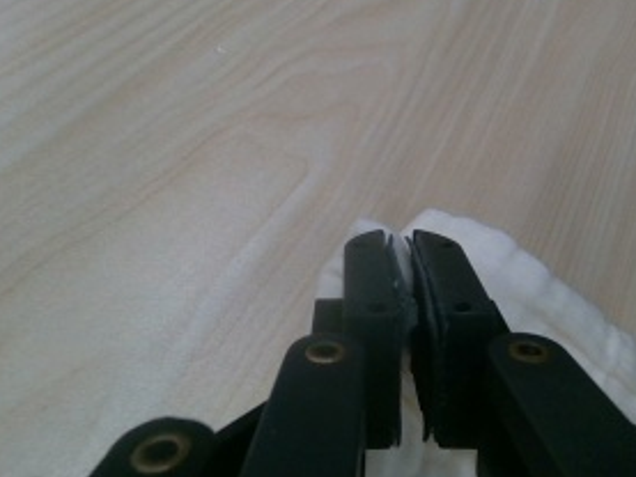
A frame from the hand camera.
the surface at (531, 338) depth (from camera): 2.8 in
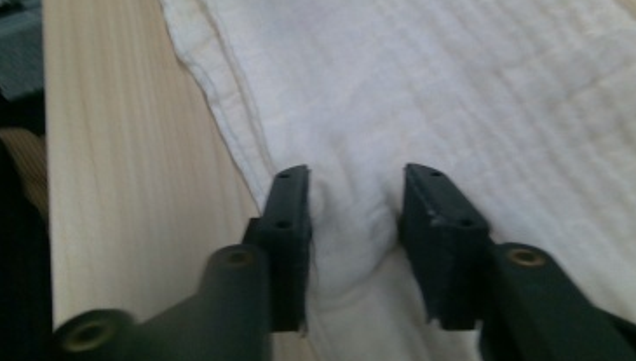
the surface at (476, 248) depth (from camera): 2.7 in
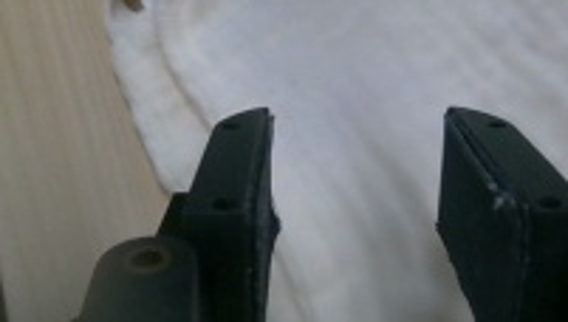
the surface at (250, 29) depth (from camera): 6.7 in
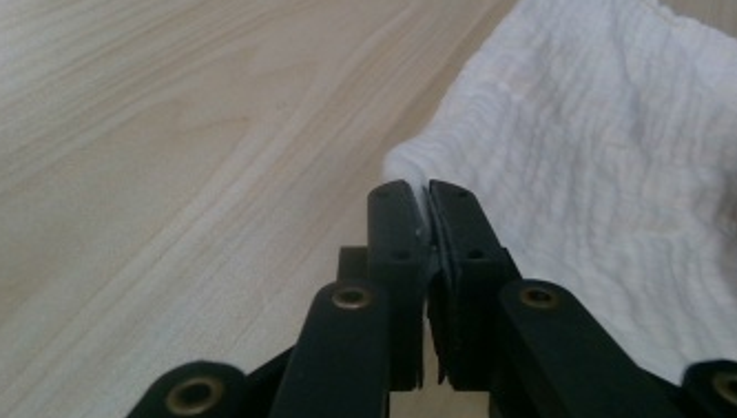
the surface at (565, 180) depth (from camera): 7.3 in
